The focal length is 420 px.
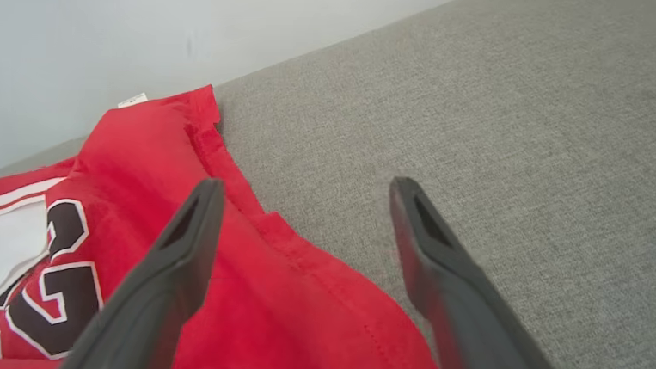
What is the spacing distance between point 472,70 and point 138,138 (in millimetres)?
229

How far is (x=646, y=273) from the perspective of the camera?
165mm

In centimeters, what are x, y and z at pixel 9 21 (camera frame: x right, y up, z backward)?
(-37.4, 19.0, -47.1)

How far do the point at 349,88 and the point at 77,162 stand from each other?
19.9 cm

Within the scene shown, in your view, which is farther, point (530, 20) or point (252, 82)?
point (252, 82)

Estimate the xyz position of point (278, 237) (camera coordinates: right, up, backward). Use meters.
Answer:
(-0.024, -0.026, -0.212)

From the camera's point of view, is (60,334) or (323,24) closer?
(60,334)

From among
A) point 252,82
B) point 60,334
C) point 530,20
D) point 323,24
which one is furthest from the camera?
point 323,24

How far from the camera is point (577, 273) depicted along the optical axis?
173mm

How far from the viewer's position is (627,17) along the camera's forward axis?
0.946 feet

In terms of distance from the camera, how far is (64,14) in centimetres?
47.6

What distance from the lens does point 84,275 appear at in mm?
212

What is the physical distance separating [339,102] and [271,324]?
0.564 feet

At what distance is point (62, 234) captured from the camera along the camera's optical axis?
0.712 ft

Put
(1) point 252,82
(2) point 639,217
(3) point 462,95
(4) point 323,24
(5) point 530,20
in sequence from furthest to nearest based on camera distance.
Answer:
1. (4) point 323,24
2. (1) point 252,82
3. (5) point 530,20
4. (3) point 462,95
5. (2) point 639,217

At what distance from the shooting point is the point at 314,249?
0.656ft

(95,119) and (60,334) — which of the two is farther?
(95,119)

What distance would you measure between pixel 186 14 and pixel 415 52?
313mm

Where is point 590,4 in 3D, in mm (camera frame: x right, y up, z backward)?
(202, 138, -314)

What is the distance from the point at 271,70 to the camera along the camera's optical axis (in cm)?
39.7

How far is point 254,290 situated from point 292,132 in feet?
0.44

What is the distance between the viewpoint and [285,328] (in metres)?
0.17

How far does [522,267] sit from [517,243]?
0.01 meters
